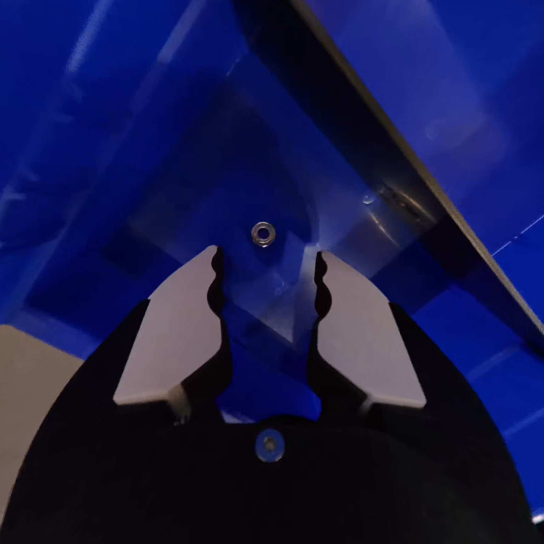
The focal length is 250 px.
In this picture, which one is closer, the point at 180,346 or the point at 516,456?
the point at 180,346

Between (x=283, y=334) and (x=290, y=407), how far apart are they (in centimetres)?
4.9

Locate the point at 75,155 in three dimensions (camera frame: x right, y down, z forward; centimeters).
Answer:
(-5.5, -3.3, 7.0)

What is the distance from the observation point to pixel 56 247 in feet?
0.320

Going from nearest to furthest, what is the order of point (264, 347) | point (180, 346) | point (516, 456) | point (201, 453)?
point (201, 453) → point (180, 346) → point (516, 456) → point (264, 347)

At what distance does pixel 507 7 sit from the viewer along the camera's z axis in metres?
0.111

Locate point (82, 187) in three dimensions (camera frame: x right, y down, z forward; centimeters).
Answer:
(-6.3, -2.8, 8.4)

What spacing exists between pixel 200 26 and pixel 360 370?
0.359 ft

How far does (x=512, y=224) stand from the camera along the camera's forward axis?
15.7cm

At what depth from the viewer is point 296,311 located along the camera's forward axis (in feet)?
0.575

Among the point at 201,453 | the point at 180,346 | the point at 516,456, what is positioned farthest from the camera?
the point at 516,456

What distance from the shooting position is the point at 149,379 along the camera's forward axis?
0.217 feet

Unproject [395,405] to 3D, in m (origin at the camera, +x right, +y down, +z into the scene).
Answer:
(0.030, 0.032, 0.062)

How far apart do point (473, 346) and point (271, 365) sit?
126 millimetres

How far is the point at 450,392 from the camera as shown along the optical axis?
6.5 centimetres

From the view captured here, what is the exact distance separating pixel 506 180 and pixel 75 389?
0.706ft

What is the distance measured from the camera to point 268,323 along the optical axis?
0.178 metres

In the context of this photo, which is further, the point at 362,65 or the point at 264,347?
the point at 264,347

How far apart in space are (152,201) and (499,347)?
7.90 inches

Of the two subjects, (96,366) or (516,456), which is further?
(516,456)

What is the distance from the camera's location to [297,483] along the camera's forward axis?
0.151 ft

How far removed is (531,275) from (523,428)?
0.080 metres

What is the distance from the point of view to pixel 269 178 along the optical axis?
5.33 inches
